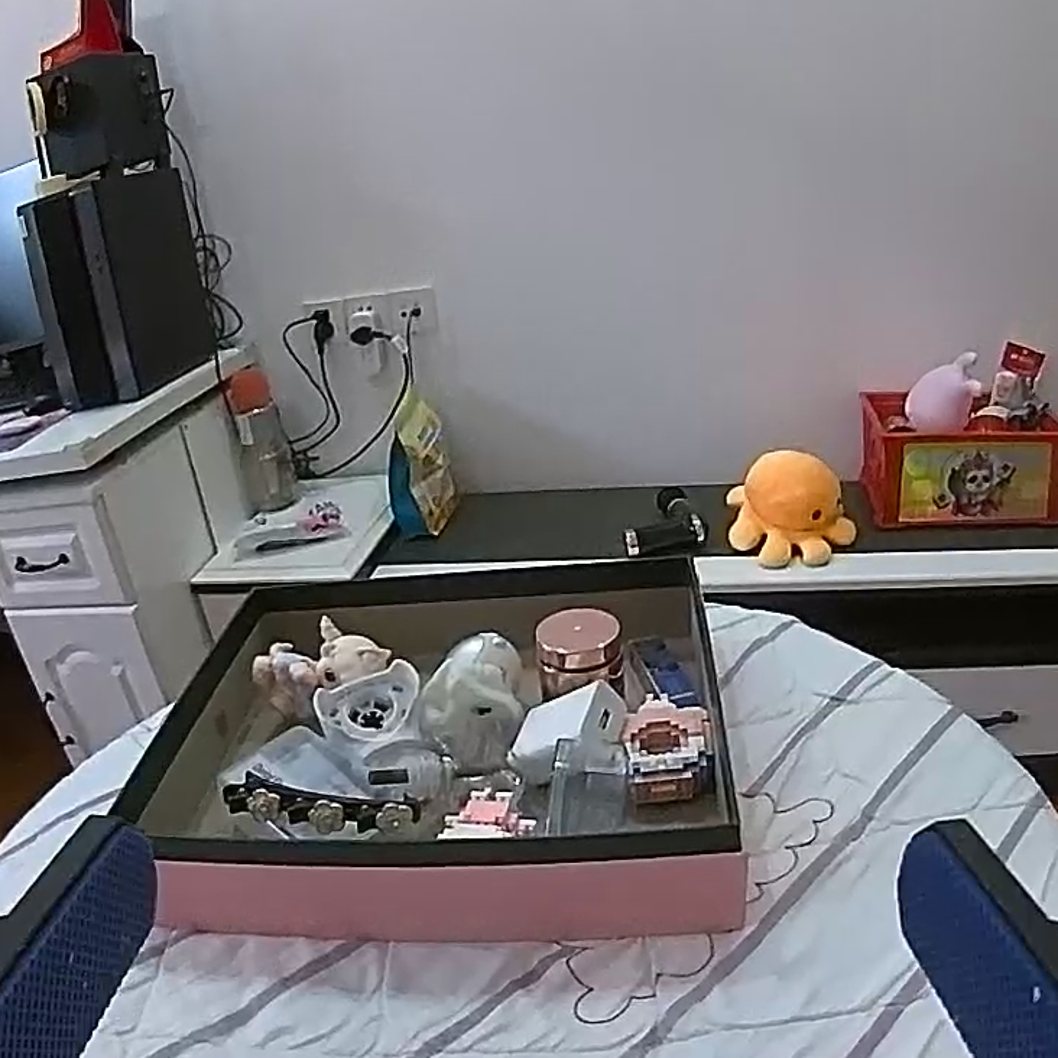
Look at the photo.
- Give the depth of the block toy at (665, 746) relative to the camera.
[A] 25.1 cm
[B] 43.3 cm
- [B] 43.3 cm
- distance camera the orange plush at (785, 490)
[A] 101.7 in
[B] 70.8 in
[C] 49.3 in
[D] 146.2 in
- [C] 49.3 in
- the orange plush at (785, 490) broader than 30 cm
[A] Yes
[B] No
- [B] No
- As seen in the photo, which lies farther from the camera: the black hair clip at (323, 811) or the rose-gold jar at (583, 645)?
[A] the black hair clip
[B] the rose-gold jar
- [B] the rose-gold jar
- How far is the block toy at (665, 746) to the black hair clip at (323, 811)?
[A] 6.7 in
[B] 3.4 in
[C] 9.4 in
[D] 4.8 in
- [A] 6.7 in
